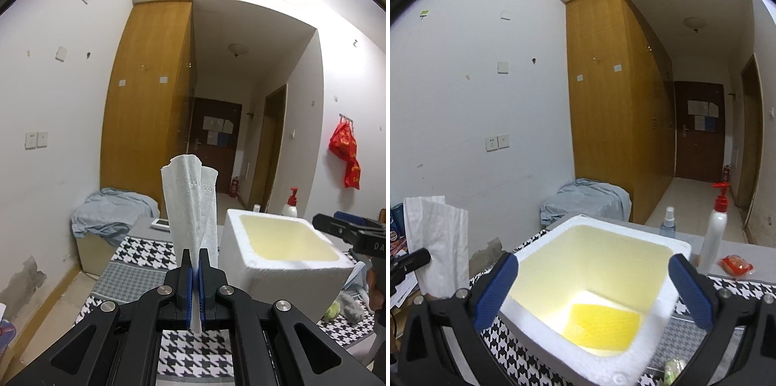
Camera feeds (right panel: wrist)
Compare the depth of the spray bottle at x=668, y=222 and the foam box at x=545, y=255. Which is farther? -> spray bottle
Figure out whether the pump bottle at x=714, y=235 or the paper towel at x=438, y=244 is nearer the camera. -> paper towel
How far are the spray bottle at x=668, y=222 and the pump bottle at x=714, y=235 from each other? Give it in inches. Digits only. -> 4.2
what is distance between the paper towel at x=438, y=244 and the red packet at x=737, y=266
Give it in inches. Digits only. -> 20.9
Estimate, in the real 3D scene, the distance from the foam box at x=545, y=255 to the spot at pixel x=704, y=117. Give it in inches. Digits only. -> 152.0
